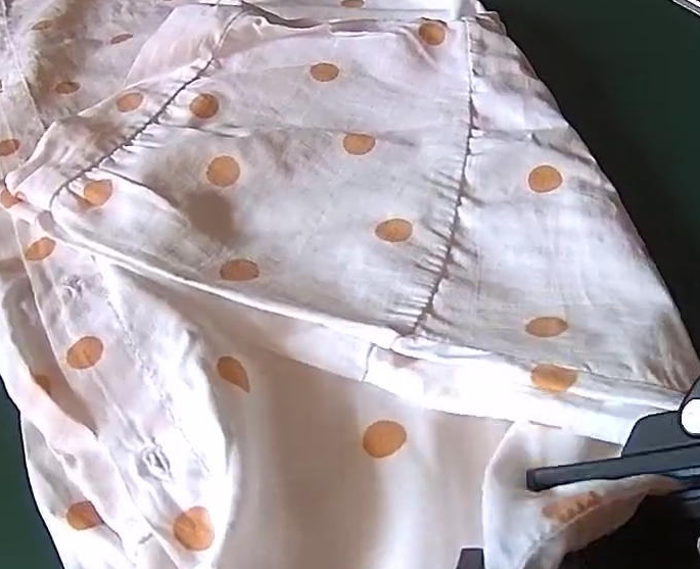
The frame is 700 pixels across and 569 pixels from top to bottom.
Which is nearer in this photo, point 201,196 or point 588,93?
point 201,196

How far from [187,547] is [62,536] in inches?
1.62

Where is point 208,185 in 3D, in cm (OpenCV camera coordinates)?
(-5.4, -3.8, 28.4)

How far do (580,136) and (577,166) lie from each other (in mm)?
49

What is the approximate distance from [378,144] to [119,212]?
0.104 m

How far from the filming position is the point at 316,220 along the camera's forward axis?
27.5cm

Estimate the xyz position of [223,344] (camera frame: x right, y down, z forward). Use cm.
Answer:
(-3.9, 1.8, 23.3)

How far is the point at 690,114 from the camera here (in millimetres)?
344

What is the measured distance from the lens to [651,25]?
1.349 feet

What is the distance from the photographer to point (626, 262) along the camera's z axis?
0.826ft

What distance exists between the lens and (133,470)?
0.210 m

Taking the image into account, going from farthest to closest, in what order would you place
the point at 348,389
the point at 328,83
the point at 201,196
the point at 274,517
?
the point at 328,83 → the point at 201,196 → the point at 348,389 → the point at 274,517

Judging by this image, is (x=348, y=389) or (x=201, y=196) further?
(x=201, y=196)

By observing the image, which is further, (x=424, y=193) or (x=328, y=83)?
(x=328, y=83)

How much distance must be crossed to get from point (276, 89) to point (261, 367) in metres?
0.143

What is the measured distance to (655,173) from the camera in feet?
1.017

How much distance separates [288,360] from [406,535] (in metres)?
0.068

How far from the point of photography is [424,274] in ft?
0.833

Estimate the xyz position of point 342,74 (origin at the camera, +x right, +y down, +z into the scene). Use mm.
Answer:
(-6, -94, 334)

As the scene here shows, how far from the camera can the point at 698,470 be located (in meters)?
0.141

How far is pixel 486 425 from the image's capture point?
220mm

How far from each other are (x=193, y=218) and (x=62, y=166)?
6.9 centimetres

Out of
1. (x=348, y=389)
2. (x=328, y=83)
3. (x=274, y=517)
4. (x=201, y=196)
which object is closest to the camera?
(x=274, y=517)
